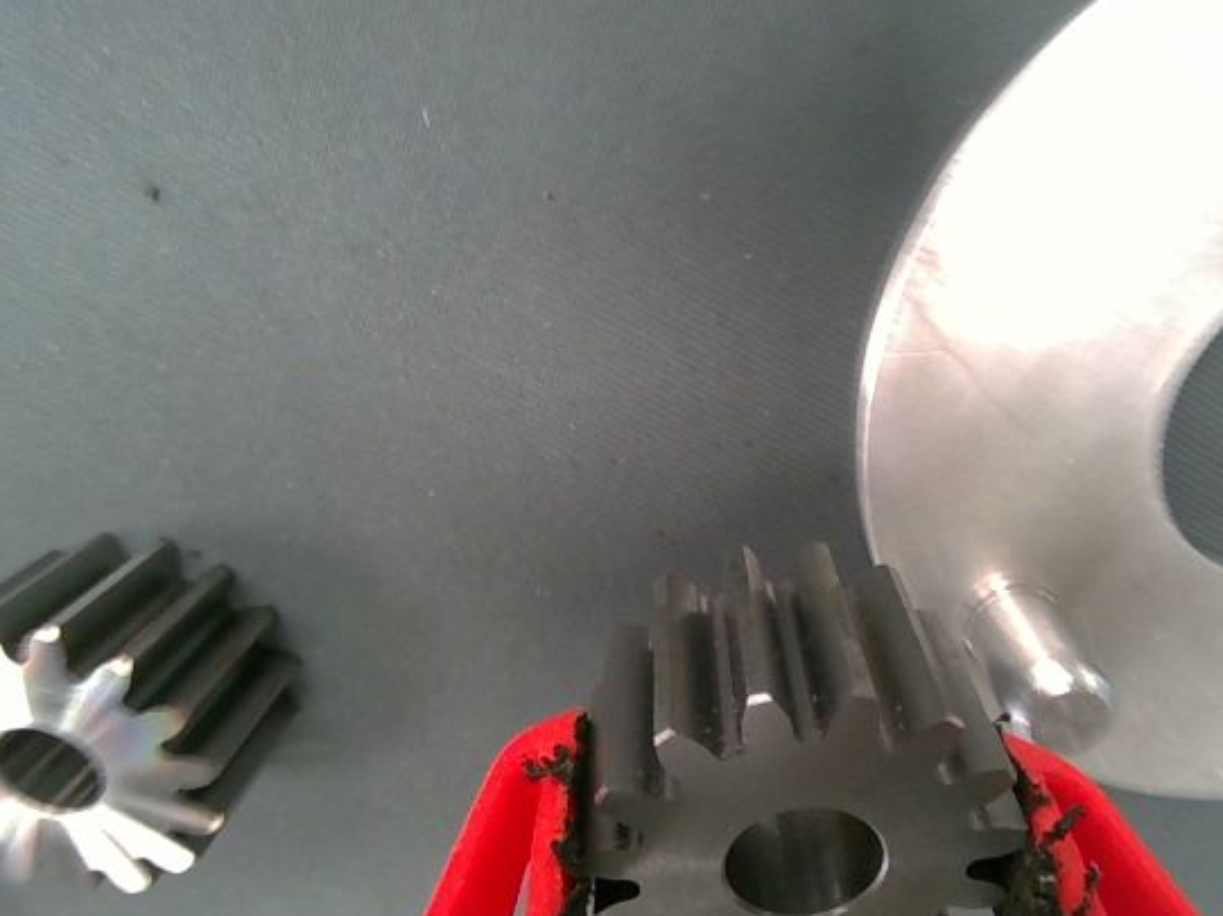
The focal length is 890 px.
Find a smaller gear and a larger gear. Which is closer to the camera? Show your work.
Smaller gear: at (125, 700), depth ≈ 12.3 cm
Larger gear: at (803, 770), depth ≈ 7.7 cm
Compare the depths: 7.7 < 12.3
Closer: larger gear
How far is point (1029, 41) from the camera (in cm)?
11.3
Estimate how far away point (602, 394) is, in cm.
13.4
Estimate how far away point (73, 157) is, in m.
0.119
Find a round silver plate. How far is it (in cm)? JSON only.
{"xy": [1115, 213], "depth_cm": 11.6}
